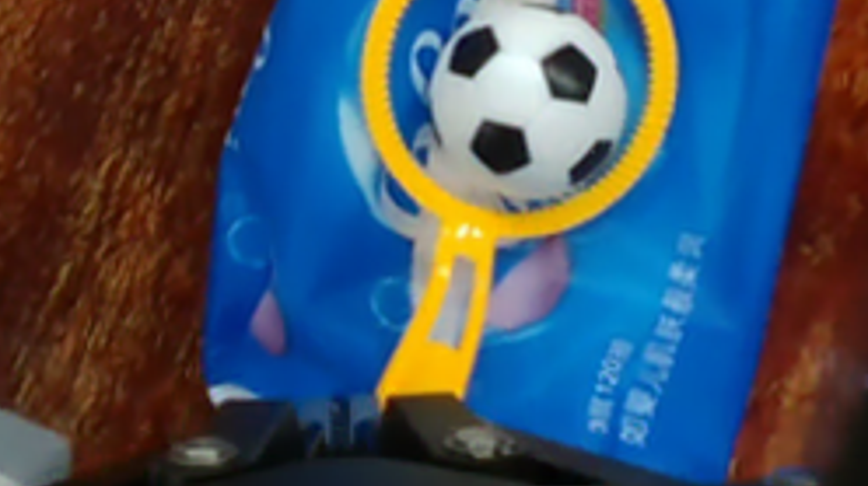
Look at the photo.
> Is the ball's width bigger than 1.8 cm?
yes
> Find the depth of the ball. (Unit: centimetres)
27.2
